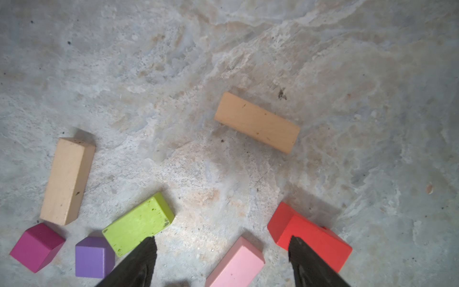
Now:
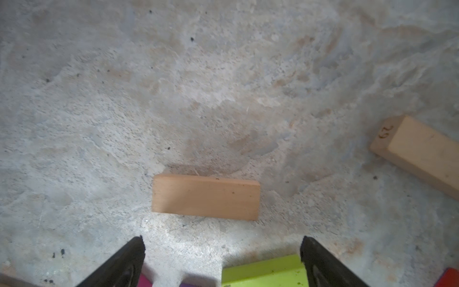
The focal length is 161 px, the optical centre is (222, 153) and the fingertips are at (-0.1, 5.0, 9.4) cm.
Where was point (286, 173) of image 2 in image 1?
[157, 144]
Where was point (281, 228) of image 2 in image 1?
[157, 186]
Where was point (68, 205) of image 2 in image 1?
out of view
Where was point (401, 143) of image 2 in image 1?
[224, 112]
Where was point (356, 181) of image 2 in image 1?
[208, 144]
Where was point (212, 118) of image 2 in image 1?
[94, 106]
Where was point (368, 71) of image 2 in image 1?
[209, 59]
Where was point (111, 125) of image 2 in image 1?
[13, 118]
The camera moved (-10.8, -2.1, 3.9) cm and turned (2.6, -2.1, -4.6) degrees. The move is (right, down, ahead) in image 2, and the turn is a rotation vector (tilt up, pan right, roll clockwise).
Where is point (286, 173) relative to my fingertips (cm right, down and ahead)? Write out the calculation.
In image 1: (157, 144)
Lens distortion: small
Corrected for the turn = (157, 144) rotated by (-2.6, 2.1, 4.6) degrees = (165, 147)
Parallax in x = 165 - 286 = -121 px
Pixels from centre = 165 - 222 = -57 px
Depth = (focal length * move right - pixels from centre * move ahead) / parallax = (161 * (-10.8) - (-57) * 3.9) / (-121) = (-1738.8 - (-222.3)) / (-121) = -1516.5 / (-121) = 12.5 cm
Right of the camera = (x - centre x) * depth / focal length = (286 - 222) * 12.5 / 161 = 5.0 cm
Down from the camera = (y - centre y) * depth / focal length = (173 - 153) * 12.5 / 161 = 1.6 cm
Offset = (right, down, depth) - fingertips = (5.0, 1.6, 12.5) - (-0.1, 5.0, 9.4) = (5.1, -3.4, 3.1) cm
Would closing now pinch that exact spot? no
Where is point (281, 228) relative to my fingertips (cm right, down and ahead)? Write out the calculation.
In image 1: (157, 186)
Lens distortion: small
Corrected for the turn = (157, 186) rotated by (-2.6, 2.1, 4.6) degrees = (160, 188)
Parallax in x = 160 - 281 = -121 px
Pixels from centre = 160 - 222 = -62 px
Depth = (focal length * move right - pixels from centre * move ahead) / parallax = (161 * (-10.8) - (-62) * 3.9) / (-121) = (-1738.8 - (-241.8)) / (-121) = -1497 / (-121) = 12.4 cm
Right of the camera: about 4.6 cm
Down from the camera: about 5.4 cm
Offset = (right, down, depth) - fingertips = (4.6, 5.4, 12.4) - (-0.1, 5.0, 9.4) = (4.7, 0.4, 3.0) cm
Would closing now pinch that exact spot? no
